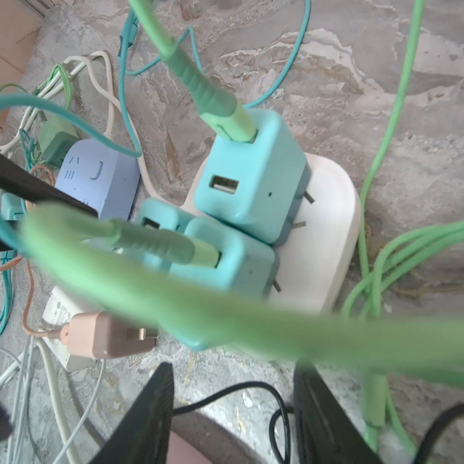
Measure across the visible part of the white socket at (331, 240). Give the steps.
Physical span: about 2.7 cm
Edges: (293, 228), (354, 248)
Span in pixels = sqrt((354 - 293)^2 + (248 - 228)^2) = 64 px
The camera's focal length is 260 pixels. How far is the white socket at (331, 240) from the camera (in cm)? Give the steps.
Distance from the camera = focal length * physical span / span in pixels = 260 * 2.7 / 64 = 11.0 cm
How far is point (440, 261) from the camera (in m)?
0.12
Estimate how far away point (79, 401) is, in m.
0.22
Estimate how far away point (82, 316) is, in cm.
17.6
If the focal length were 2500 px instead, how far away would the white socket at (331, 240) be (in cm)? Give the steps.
Distance from the camera = focal length * physical span / span in pixels = 2500 * 2.7 / 64 = 105.5 cm
